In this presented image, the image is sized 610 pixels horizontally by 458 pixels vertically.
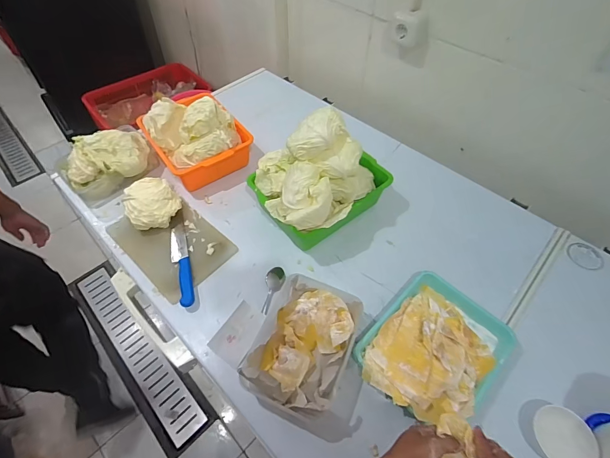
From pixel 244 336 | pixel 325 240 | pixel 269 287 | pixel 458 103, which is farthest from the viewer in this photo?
pixel 458 103

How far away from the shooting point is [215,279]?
791 millimetres

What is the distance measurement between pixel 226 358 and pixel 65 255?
1569 mm

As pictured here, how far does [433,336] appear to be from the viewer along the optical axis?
0.648 metres

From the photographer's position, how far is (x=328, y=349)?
686 millimetres

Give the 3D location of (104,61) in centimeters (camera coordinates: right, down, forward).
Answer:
(-130.2, -108.3, 212.9)

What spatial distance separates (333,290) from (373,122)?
2.607 feet

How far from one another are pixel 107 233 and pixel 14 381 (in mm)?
872

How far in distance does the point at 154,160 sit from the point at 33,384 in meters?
1.037

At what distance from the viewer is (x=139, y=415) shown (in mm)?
1476

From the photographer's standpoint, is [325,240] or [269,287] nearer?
[269,287]

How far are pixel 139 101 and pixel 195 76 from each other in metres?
0.493

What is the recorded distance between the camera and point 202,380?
152.9cm

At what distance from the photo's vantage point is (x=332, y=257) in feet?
2.729

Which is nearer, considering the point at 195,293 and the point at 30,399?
the point at 195,293

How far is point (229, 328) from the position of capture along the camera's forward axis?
2.321ft

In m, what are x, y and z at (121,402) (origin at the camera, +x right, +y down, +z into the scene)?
(-0.790, 0.743, 1.478)

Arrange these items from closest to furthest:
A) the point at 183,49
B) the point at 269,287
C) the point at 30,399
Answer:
1. the point at 269,287
2. the point at 30,399
3. the point at 183,49

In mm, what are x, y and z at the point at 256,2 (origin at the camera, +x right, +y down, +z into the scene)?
(-193, -899, 1308)

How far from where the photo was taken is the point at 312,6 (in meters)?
1.172

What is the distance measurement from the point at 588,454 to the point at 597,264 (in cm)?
42.9

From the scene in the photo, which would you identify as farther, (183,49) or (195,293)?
(183,49)

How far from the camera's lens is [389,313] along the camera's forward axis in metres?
0.694
